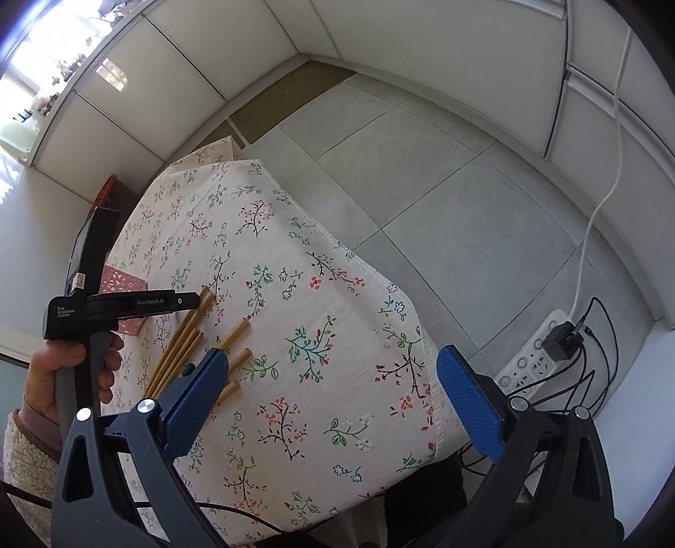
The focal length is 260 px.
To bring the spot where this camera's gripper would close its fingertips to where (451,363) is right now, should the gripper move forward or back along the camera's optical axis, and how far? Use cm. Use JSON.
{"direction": "back", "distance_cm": 3.3}

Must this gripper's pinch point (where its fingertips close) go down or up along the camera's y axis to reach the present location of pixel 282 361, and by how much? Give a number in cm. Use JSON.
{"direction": "down", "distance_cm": 3.4}

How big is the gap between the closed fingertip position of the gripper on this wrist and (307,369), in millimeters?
83

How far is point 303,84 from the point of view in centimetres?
84.8

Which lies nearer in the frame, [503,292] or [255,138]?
[503,292]

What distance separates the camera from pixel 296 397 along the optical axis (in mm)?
196

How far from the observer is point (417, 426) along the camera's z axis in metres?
0.154

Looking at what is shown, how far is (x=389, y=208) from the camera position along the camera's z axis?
522mm

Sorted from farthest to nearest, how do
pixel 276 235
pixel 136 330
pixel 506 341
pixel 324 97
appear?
pixel 324 97 > pixel 506 341 > pixel 136 330 > pixel 276 235

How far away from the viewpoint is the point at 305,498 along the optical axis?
16.2 cm

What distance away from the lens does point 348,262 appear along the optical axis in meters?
0.256

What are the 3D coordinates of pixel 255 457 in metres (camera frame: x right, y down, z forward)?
(-0.072, 0.165, 0.190)

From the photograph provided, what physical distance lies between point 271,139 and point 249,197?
2.014 ft

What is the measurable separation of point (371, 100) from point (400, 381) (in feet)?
2.625

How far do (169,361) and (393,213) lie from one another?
0.475 meters

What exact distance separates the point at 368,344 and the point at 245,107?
1236mm

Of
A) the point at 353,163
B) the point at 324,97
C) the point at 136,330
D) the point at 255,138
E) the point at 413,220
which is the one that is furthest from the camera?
the point at 255,138

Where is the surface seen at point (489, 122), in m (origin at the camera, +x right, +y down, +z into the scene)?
(0.347, -0.349, 0.421)

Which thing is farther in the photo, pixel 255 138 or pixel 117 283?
pixel 255 138

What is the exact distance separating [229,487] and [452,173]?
2.137 feet

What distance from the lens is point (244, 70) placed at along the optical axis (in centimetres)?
81.9

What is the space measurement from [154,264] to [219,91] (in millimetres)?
969

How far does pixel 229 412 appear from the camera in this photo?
21.5cm

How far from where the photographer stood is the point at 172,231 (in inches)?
14.00

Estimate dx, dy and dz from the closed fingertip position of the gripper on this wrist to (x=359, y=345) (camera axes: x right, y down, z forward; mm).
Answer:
(19, 13, 61)

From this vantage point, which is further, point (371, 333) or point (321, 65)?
point (321, 65)

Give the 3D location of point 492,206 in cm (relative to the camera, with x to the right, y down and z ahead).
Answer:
(31.7, -14.5, 43.5)
